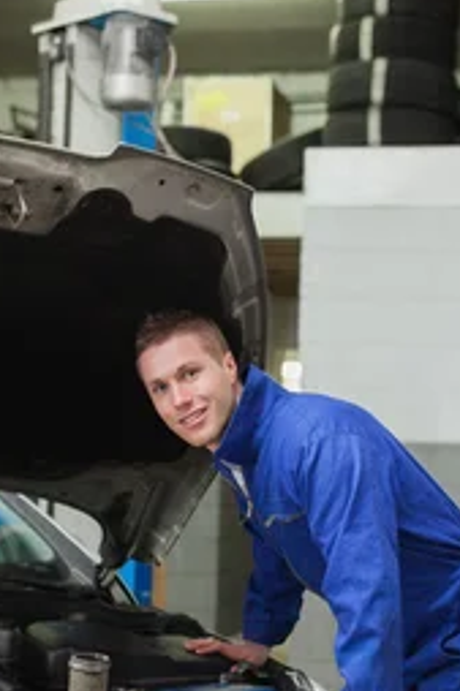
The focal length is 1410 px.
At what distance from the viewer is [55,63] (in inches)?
220

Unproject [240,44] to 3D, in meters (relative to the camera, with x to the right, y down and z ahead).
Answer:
(0.08, -2.17, 10.56)

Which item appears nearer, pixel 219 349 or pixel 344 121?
pixel 219 349

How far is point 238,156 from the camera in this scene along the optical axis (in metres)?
8.53

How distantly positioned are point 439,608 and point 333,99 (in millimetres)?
4989

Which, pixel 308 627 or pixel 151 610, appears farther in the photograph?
pixel 308 627

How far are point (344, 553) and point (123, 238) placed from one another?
2.52ft

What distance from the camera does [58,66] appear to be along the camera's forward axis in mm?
5587

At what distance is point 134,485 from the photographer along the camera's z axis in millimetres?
3345

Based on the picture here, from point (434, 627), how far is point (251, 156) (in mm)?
6078

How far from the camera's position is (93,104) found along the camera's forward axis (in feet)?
18.1

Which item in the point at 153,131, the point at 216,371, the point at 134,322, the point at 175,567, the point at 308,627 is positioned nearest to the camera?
the point at 216,371

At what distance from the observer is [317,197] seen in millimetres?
7141

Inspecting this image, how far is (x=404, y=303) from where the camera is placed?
23.0 feet

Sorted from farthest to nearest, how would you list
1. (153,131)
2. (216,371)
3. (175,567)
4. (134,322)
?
(175,567) > (153,131) > (134,322) > (216,371)

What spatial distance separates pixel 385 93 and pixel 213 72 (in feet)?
14.3

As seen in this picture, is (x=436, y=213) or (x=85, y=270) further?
(x=436, y=213)

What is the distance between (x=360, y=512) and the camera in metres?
2.33

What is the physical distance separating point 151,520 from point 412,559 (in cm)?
91

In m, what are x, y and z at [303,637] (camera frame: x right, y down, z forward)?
(0.37, 1.46, 6.97)

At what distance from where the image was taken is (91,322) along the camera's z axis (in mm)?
2988

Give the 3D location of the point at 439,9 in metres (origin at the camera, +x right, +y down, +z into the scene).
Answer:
(1.03, -1.63, 7.10)

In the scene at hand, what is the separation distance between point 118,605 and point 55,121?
2.70 m
